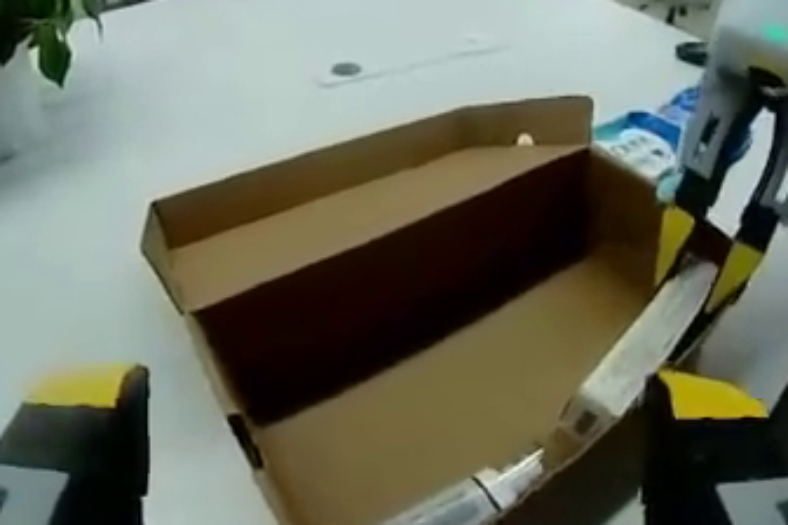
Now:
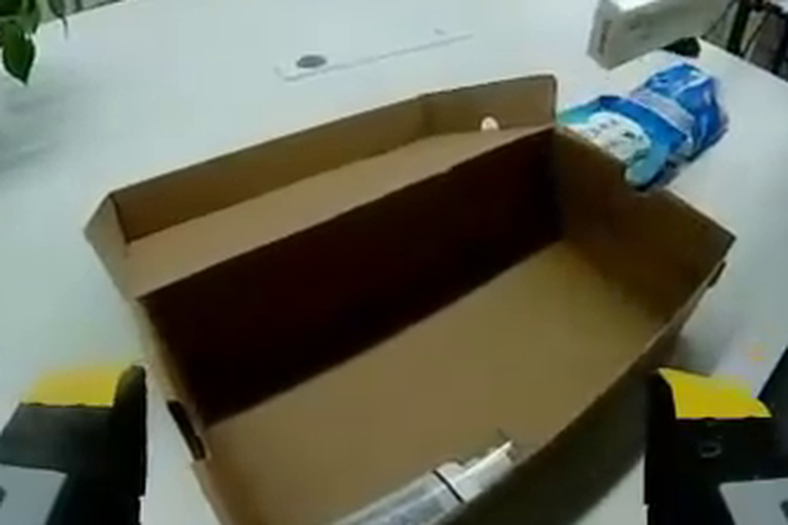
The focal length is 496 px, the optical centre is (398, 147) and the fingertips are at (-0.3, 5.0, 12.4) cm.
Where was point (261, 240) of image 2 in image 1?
[312, 257]
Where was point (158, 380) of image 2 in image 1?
[214, 392]
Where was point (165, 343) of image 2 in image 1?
[217, 355]
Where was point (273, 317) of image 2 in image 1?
[320, 329]
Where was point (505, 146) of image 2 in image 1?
[544, 165]
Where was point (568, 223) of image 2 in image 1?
[600, 239]
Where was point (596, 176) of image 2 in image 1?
[628, 195]
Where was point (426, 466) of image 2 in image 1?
[464, 471]
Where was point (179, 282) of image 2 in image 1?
[232, 297]
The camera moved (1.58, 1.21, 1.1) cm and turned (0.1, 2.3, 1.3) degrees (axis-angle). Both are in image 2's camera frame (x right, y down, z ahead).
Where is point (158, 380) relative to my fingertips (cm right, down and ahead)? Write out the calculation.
Same point in image 1: (214, 392)
Lens distortion: too large to triangulate
Estimated depth ≈ 16.7 cm
Right of the camera ≈ -9.7 cm
Down from the camera ≈ 9.4 cm
From the fingertips = (right, down, depth) - fingertips = (-9.7, 9.4, 16.7) - (-0.3, 5.0, 12.4) = (-9.4, 4.4, 4.3) cm
Would the fingertips close on that exact spot? no
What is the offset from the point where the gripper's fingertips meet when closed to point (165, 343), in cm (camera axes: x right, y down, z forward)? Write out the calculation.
Same point in image 1: (217, 355)
Lens distortion: too large to triangulate
Estimated depth ≈ 21.2 cm
Right of the camera ≈ -11.6 cm
Down from the camera ≈ 9.7 cm
From the fingertips = (right, down, depth) - fingertips = (-11.6, 9.7, 21.2) - (-0.3, 5.0, 12.4) = (-11.3, 4.7, 8.8) cm
Would the fingertips close on that exact spot? no
